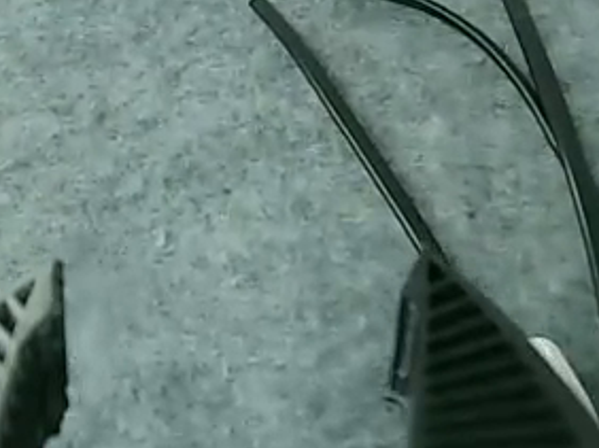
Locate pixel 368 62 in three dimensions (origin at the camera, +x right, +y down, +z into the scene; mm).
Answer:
(20, -47, 282)

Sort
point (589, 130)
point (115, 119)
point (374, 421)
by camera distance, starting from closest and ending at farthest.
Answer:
point (374, 421)
point (589, 130)
point (115, 119)

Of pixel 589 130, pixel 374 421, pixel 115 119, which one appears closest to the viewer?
pixel 374 421

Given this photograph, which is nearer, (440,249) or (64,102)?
(440,249)

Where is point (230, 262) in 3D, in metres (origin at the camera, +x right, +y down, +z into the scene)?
(-0.018, 0.010, 0.260)

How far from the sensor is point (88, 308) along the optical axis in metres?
0.260

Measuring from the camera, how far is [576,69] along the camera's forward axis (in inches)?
10.51

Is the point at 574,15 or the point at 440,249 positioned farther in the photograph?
the point at 574,15

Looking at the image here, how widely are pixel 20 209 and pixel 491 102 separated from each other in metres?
0.139

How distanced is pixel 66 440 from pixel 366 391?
7.6cm

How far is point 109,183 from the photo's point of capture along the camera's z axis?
280mm

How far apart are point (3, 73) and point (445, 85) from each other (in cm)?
14.5

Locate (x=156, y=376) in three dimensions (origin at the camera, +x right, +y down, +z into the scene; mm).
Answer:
(-37, 39, 247)

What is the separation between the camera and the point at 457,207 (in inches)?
10.04

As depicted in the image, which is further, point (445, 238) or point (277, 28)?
point (277, 28)

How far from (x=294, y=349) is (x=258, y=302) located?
1.6cm

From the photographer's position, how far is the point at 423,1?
0.934 feet

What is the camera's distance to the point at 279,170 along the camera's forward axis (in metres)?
0.270

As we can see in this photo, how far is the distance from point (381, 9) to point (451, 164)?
5.8cm

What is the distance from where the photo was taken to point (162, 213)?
271 millimetres

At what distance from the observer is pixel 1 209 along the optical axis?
283 millimetres

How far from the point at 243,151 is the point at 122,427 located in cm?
8.4

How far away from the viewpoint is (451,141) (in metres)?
0.265
